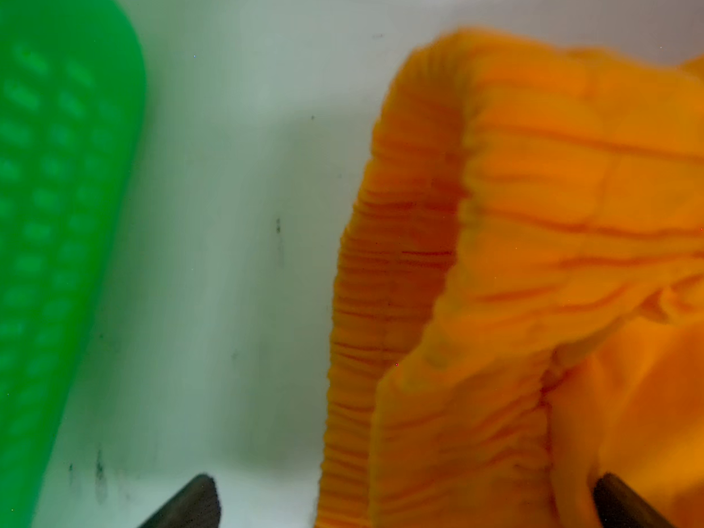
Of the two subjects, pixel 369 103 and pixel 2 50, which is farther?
pixel 369 103

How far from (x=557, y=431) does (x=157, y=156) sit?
0.140 metres

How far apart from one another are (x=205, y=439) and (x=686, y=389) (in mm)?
134

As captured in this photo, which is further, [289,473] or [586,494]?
[289,473]

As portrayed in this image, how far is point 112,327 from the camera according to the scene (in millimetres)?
133

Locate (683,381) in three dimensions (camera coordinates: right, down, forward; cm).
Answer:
(8.4, 2.8, 8.6)

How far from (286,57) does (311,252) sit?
5.7 centimetres

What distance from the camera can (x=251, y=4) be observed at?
12.8 centimetres

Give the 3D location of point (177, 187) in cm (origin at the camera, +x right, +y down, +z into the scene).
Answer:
(-5.4, -2.3, 13.1)

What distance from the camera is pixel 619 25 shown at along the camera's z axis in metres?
0.098

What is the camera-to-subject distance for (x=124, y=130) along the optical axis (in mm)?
122

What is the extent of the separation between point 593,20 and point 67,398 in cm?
19.1

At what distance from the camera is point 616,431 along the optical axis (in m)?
0.089

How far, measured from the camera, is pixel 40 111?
0.314 ft

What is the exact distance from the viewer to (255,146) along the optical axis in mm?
124

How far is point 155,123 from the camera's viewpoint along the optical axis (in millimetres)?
134

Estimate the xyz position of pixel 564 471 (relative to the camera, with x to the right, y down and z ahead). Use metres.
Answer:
(0.051, 0.046, 0.084)

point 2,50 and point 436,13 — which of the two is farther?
point 436,13

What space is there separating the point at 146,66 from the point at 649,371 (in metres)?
0.173

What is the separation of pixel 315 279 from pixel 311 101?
5.0 centimetres

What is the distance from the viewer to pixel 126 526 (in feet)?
0.412
